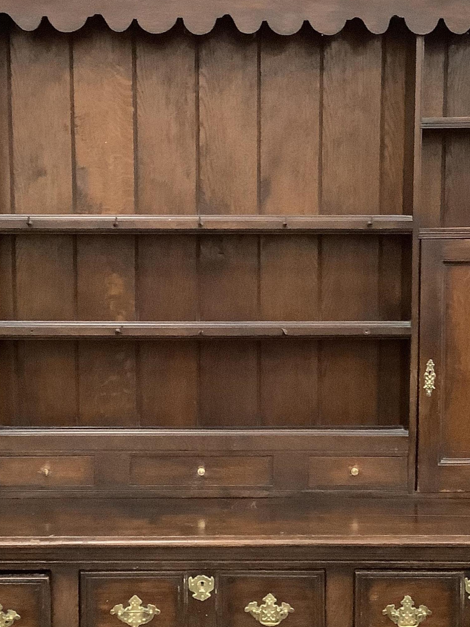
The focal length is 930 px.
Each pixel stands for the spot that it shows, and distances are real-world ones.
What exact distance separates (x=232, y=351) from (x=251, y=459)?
1.09ft

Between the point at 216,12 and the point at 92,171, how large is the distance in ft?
1.87

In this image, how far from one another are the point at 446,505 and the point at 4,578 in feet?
4.04

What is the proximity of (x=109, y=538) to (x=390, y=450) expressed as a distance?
89 centimetres

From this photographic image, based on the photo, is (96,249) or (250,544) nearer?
(250,544)

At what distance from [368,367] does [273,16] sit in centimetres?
105

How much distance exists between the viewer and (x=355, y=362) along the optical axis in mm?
2835

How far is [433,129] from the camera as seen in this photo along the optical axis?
2.71 meters

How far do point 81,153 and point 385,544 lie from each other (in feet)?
4.59

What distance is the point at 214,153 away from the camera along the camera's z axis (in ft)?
9.11

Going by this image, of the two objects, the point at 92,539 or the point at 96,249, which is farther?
the point at 96,249

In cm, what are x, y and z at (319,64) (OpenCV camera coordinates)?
(25, -73, 277)

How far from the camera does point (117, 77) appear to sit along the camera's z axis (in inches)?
108

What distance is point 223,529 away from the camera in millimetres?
2376

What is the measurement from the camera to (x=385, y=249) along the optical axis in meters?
2.83

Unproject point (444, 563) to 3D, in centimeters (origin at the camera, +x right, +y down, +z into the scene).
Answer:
(53, 63, 235)

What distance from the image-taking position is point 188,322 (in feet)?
8.81

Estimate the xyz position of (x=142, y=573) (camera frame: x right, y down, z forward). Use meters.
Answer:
(-0.23, 0.65, 2.32)

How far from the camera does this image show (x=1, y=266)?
9.09 ft

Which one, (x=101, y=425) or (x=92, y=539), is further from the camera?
(x=101, y=425)

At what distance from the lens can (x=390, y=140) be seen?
9.14ft
